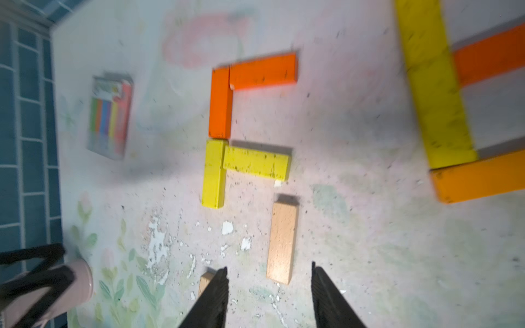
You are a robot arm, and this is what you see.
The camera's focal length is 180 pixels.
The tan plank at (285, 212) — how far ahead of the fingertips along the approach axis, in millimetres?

113 millimetres along the approach axis.

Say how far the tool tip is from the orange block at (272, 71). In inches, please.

Close to 8.1 inches.

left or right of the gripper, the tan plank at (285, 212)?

Right, judging by the image.

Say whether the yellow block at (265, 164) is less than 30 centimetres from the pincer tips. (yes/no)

yes

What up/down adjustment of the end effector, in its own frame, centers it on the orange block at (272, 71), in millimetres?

Move 87 millimetres up.

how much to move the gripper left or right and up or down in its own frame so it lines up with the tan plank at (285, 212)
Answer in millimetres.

It's 24 millimetres right and 53 millimetres down in the gripper's frame.

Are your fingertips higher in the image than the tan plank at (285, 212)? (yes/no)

No.

